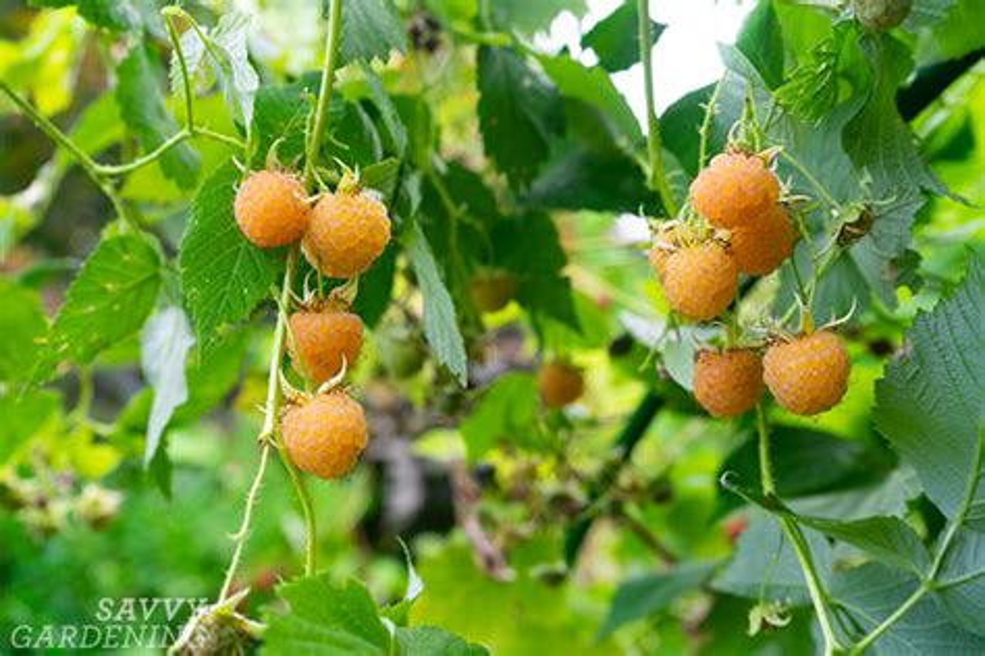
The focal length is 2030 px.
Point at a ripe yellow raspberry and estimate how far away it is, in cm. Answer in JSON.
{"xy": [734, 189], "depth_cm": 43.9}
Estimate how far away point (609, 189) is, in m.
0.628
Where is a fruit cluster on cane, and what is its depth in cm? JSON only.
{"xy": [318, 320], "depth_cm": 44.5}
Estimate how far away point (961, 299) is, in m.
0.479
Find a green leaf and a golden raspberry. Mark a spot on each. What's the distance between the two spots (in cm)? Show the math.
Green leaf: pixel (857, 532), depth ≈ 47.6 cm
Golden raspberry: pixel (325, 434), depth ≈ 42.4 cm
Gap in the image plane ≈ 12.3 cm
Depth gap = 47.6 − 42.4 = 5.2 cm
Total distance = √(gap in the image plane² + depth gap²) = √(12.3² + 5.2²) = 13.4 cm
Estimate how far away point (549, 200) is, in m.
0.639
